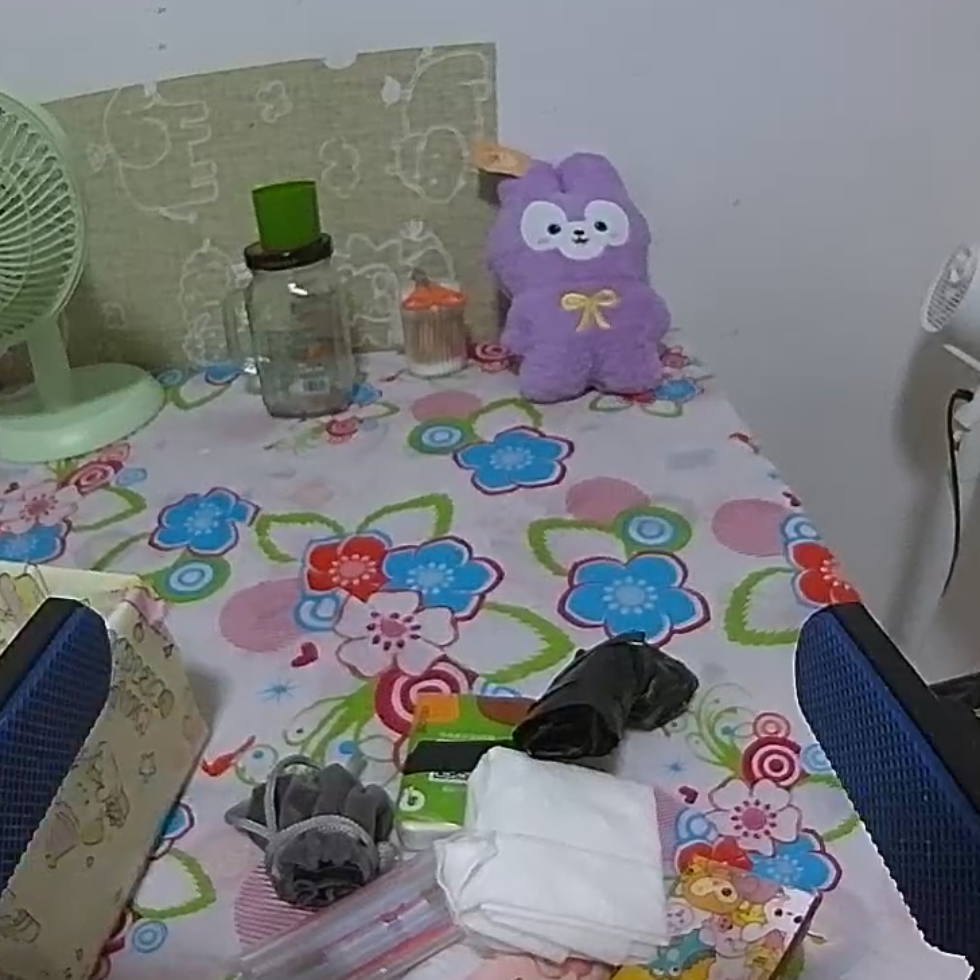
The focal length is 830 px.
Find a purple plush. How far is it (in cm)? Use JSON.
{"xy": [566, 242], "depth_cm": 67.8}
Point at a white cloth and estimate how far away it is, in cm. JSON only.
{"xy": [559, 867], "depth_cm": 23.1}
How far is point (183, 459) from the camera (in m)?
0.64
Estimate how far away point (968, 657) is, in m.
1.05
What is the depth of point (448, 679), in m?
0.39
